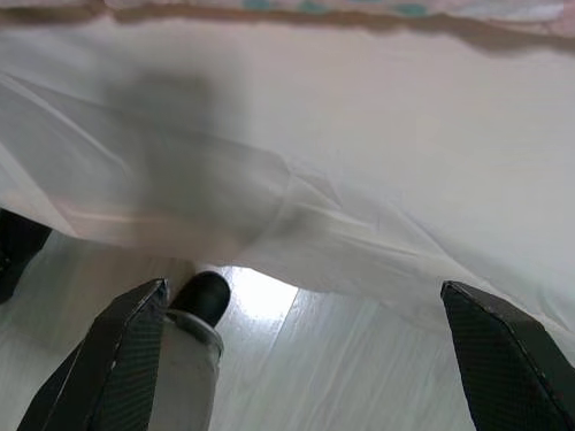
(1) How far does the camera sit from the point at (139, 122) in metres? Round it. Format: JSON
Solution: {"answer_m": 0.24}
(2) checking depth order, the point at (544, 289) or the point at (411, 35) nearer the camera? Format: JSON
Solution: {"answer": "point at (411, 35)"}
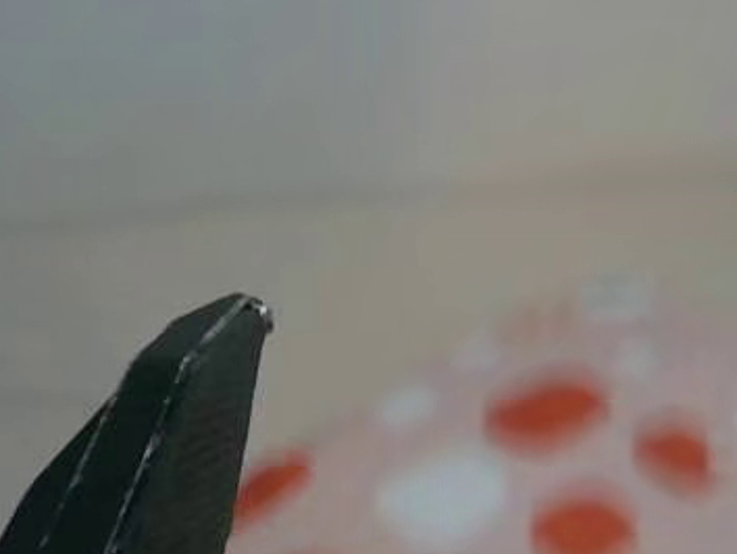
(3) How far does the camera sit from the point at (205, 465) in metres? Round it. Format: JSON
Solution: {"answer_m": 0.09}
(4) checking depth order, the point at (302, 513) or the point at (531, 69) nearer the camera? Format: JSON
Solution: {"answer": "point at (302, 513)"}
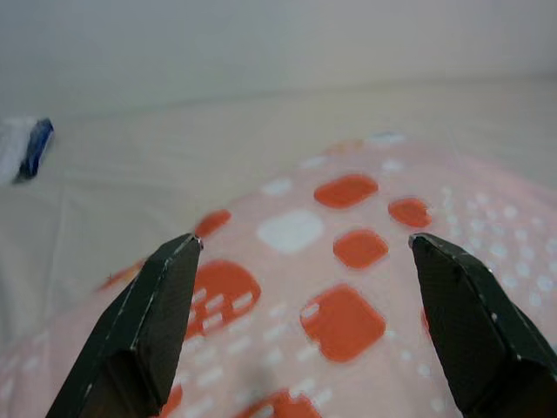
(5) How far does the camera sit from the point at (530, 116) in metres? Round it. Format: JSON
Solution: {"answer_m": 0.83}
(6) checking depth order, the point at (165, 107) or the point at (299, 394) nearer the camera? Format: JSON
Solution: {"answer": "point at (299, 394)"}
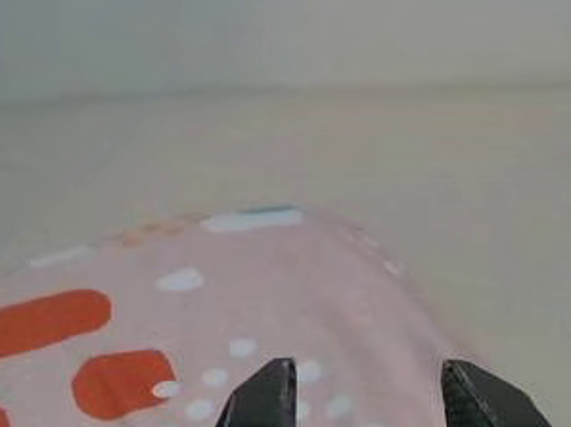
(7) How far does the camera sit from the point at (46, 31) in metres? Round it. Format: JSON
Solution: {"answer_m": 0.87}
